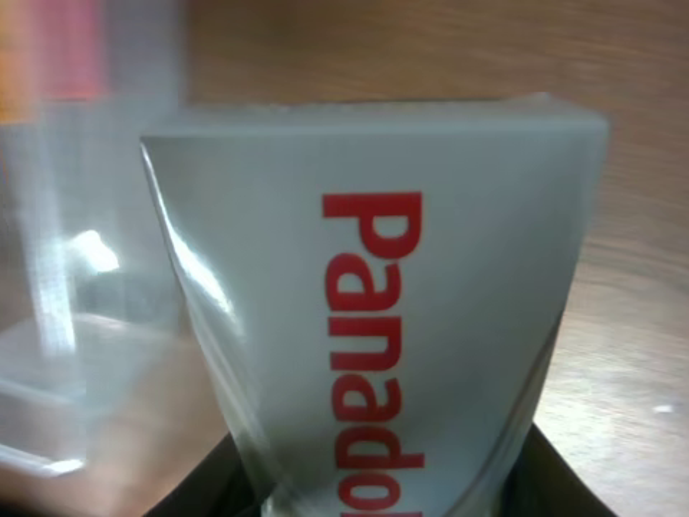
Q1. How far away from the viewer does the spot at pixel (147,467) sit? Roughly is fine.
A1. ~14 in

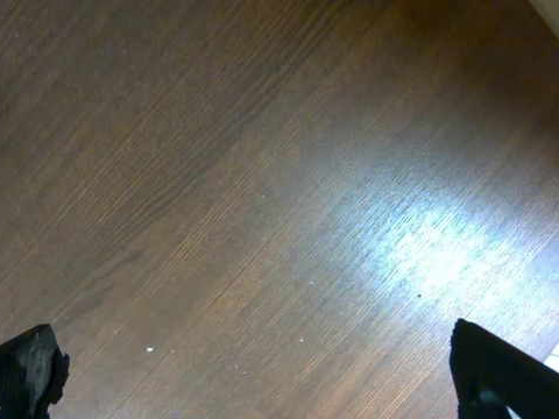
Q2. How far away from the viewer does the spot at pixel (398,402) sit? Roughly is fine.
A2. ~15 in

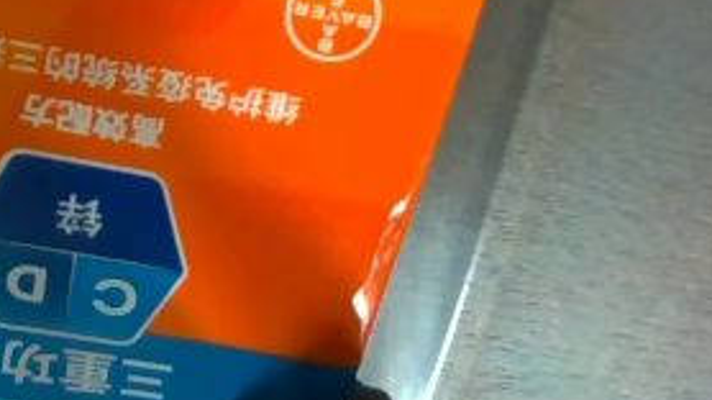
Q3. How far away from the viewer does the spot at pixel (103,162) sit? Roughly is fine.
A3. ~3 in

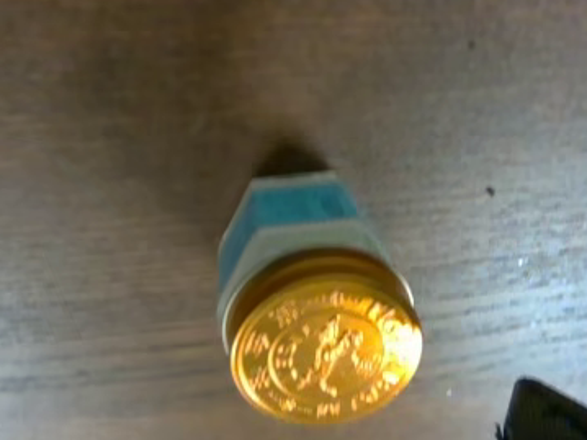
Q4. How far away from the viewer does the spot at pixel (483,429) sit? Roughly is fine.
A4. ~8 in

